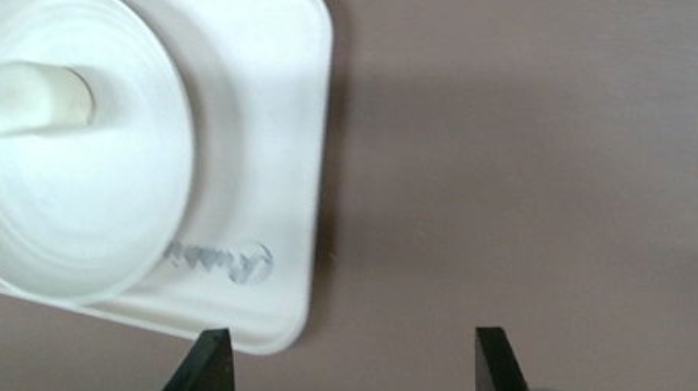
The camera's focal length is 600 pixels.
Query: To push the bun away from the gripper, which side of it should your hand go on, left or right, as seen from the camera?
Result: right
Query: Does the right half of the photo contain less or more of the bun than the left half?
Result: less
Query: Is the plate at [50, 224] closer to the image's right edge than to its left edge?
Result: no
Query: Tapping the plate at [50, 224] on its left edge sends it which way, toward the centre or away from the centre of the image?
Result: toward the centre
